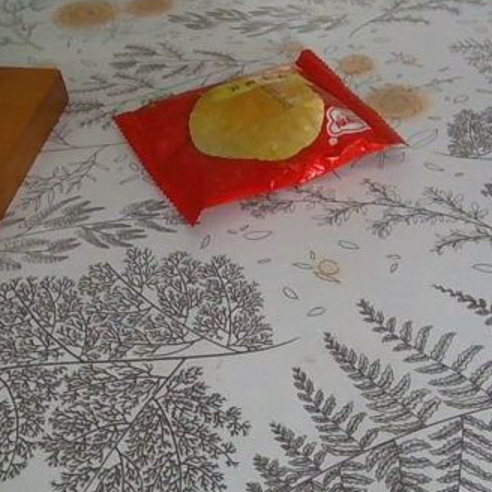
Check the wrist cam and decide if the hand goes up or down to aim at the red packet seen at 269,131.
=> Up
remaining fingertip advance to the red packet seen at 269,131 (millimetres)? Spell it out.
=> One hundred eighty-one millimetres
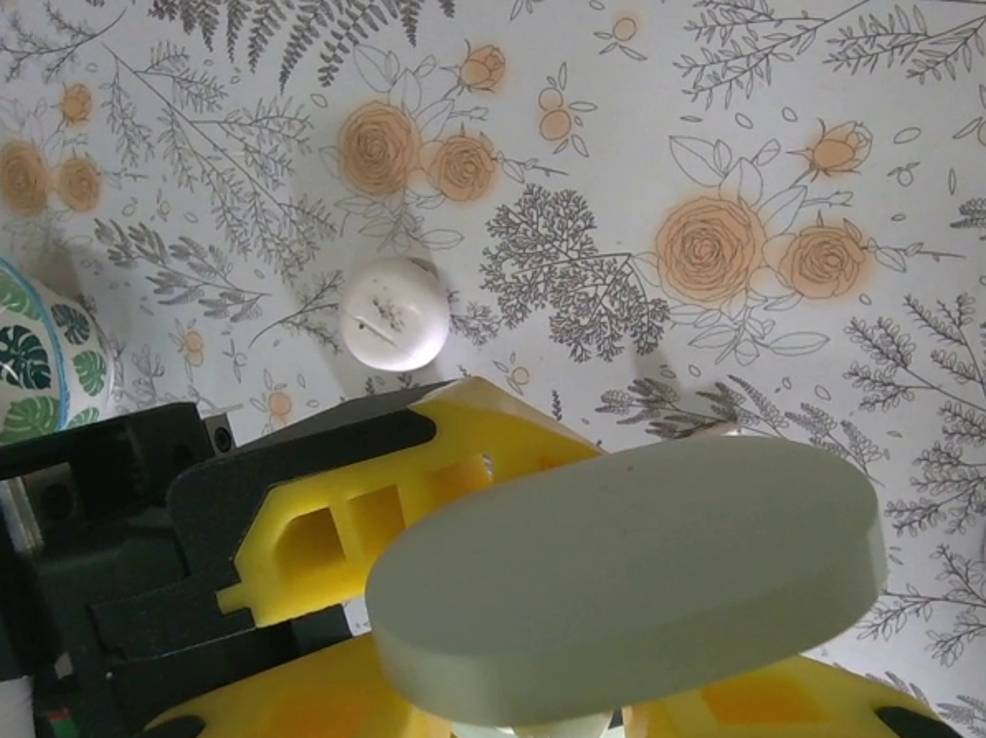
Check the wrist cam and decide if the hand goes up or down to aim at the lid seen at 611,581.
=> Up
